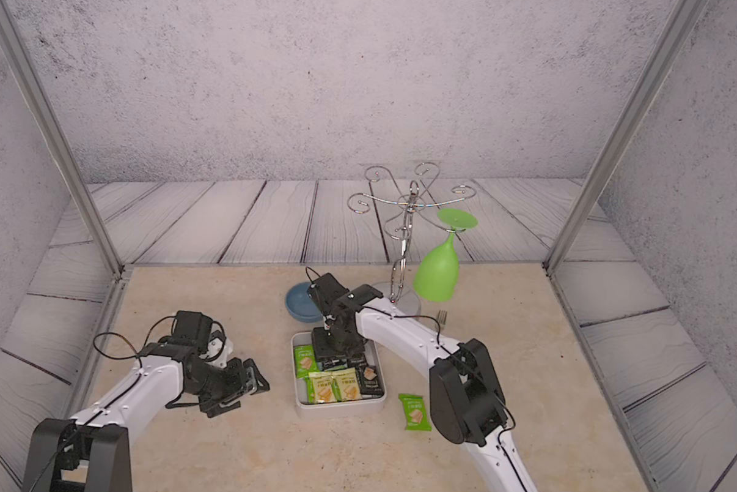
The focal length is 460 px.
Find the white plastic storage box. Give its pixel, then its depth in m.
(374, 407), 0.955 m
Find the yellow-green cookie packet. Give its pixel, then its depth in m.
(324, 391), 0.959 m
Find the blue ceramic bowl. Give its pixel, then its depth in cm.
(300, 303), 113.6 cm
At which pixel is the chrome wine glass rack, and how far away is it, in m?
(407, 204), 0.905 m
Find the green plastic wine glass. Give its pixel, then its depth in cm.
(436, 280), 90.5 cm
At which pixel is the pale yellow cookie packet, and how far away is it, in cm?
(345, 382), 97.1 cm
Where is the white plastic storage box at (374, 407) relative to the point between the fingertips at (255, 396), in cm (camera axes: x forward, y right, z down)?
6.1, 23.9, 3.4
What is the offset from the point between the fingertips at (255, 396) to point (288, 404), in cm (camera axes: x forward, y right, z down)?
7.9, 6.0, 3.2
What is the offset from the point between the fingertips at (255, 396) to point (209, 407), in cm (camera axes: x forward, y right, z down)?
-8.1, -7.1, 0.2
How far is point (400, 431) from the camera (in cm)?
93.6
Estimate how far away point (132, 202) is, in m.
1.12
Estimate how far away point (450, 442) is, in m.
0.67
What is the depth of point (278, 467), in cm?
89.0
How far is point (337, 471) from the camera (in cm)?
88.3
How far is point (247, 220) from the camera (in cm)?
116.8
